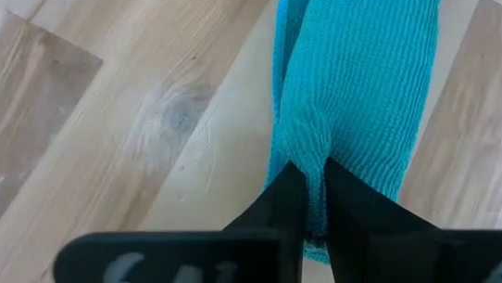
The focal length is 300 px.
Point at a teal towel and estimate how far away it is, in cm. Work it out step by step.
Position in the image: (371, 79)
Edge pixels: (273, 83), (423, 112)
Span in the image = sqrt((423 - 273)**2 + (112 - 83)**2) = 153 px
True span ~ 5.9 cm
Distance = focal length * true span / span in the image = 300 * 5.9 / 153 = 11.6 cm
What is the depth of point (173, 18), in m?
0.118
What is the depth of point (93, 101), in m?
0.110
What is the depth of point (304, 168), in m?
0.094
